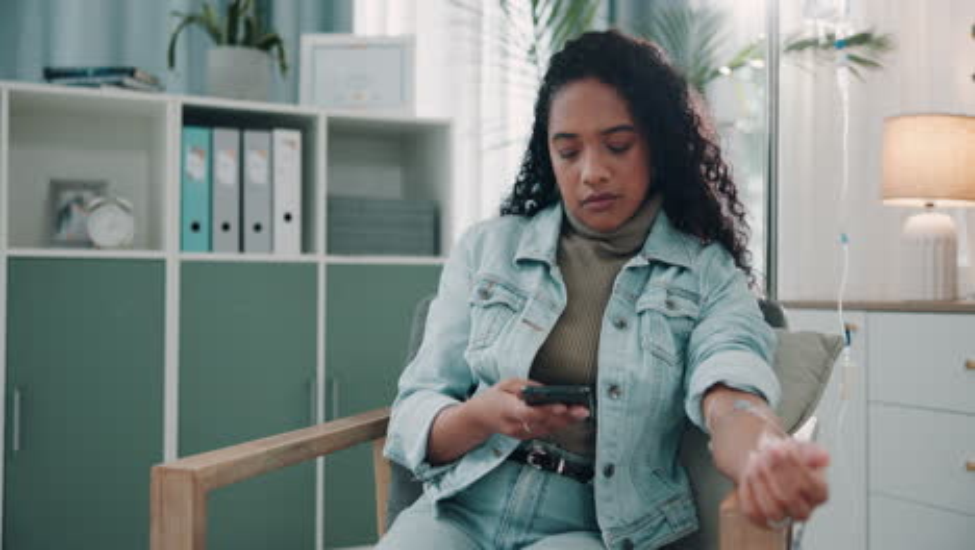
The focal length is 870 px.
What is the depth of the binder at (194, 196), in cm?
216.6
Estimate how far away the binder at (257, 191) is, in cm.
223.6
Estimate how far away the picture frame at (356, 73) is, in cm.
240.0
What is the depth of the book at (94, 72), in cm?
213.3
